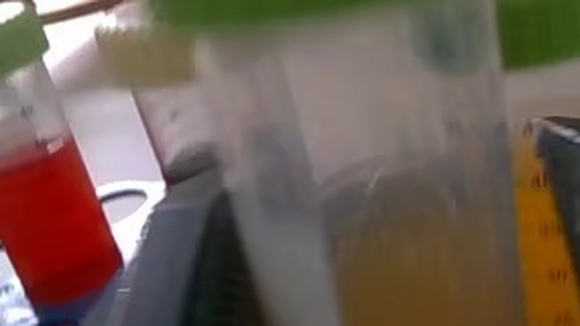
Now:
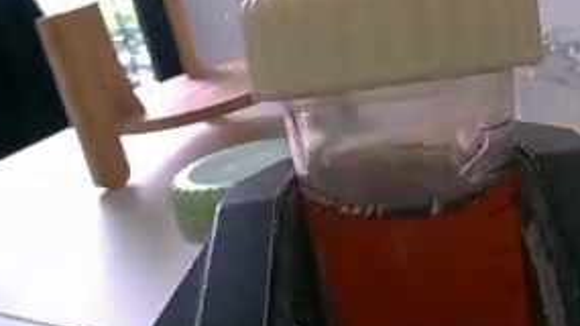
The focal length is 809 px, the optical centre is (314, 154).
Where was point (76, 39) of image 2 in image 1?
out of view
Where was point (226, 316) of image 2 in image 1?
on the gripper
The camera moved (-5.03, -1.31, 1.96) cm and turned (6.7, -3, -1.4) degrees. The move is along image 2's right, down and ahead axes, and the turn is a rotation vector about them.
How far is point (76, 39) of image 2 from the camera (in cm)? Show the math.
In image 1: out of view, so can't triangulate
Estimated depth ≈ 58.0 cm
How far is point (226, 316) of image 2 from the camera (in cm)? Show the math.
In image 1: it moves with the camera, so can't triangulate
Estimated depth ≈ 7.0 cm
